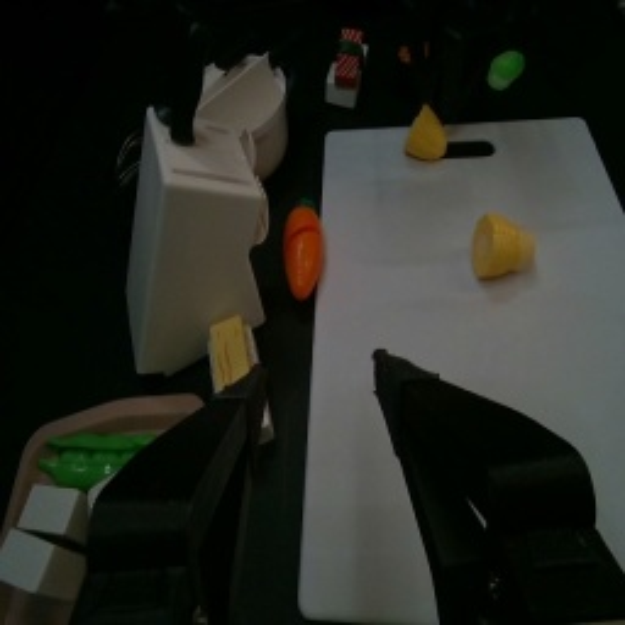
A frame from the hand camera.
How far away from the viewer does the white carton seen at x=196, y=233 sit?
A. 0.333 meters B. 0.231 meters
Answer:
B.
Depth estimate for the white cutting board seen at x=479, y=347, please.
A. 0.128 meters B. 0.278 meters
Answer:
B.
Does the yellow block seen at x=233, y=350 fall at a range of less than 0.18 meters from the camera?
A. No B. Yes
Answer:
A.
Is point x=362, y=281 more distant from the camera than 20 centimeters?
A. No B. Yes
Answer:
B.
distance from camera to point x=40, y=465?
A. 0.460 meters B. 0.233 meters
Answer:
B.
